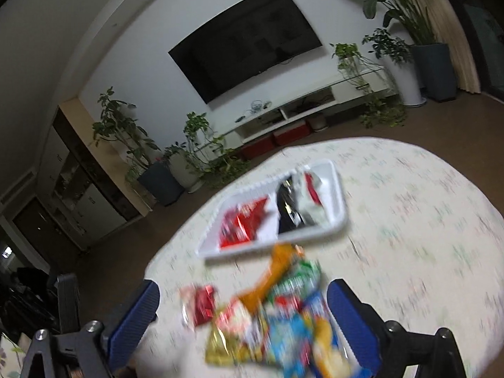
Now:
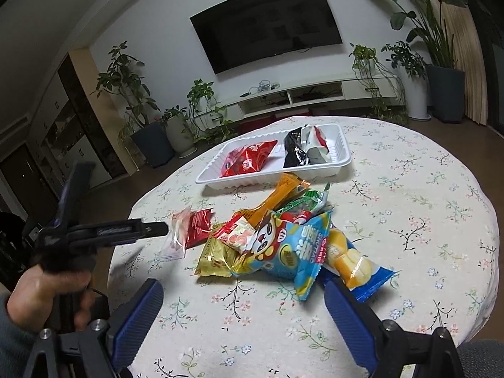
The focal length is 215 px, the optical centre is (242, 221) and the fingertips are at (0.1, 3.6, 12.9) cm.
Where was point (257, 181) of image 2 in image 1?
[253, 250]
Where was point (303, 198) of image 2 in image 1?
[296, 276]
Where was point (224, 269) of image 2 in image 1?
[227, 357]
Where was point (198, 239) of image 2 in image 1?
[204, 320]
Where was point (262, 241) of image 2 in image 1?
[255, 340]
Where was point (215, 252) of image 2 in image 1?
[218, 342]
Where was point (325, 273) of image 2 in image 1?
[312, 368]
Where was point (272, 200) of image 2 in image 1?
[266, 283]
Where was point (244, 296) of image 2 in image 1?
out of view
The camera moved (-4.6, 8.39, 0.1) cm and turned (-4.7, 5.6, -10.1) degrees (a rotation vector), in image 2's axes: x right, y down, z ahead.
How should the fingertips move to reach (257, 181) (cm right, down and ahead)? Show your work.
Same point in image 1: (253, 250)
Lens distortion: small
With the camera's turn undone = (253, 250) rotated by (4.7, -5.6, 10.1) degrees = (228, 232)
Parallax in y = 232 - 181 = 51 px
Pixels from centre = 232 - 221 = 11 px
Depth = (focal length × move down - pixels from centre × move ahead) / parallax = (215 × 8.39 - 11 × 0.1) / 51 = (1803.85 - 1.1) / 51 = 1802.75 / 51 = 35.3 cm
Right of the camera = (x - centre x) × depth / focal length = (257 - 242) × 35.3 / 215 = 2.5 cm
Down from the camera = (y - centre y) × depth / focal length = (181 - 221) × 35.3 / 215 = -6.6 cm
From the fingertips = (right, down, depth) - fingertips = (2.5, -6.6, 35.3) - (0.1, 3.6, 12.9) = (2.4, -10.2, 22.4) cm
If I closed now, would that point be between the fingertips? no
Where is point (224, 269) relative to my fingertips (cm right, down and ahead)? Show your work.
Same point in image 1: (227, 357)
Lens distortion: too large to triangulate
Depth ≈ 22.4 cm
Right of the camera = (x - centre x) × depth / focal length = (224 - 242) × 22.4 / 215 = -1.9 cm
Down from the camera = (y - centre y) × depth / focal length = (269 - 221) × 22.4 / 215 = 5.0 cm
From the fingertips = (right, down, depth) - fingertips = (-1.9, 5.0, 22.4) - (0.1, 3.6, 12.9) = (-2.0, 1.4, 9.5) cm
If I closed now, would that point be between the fingertips? no
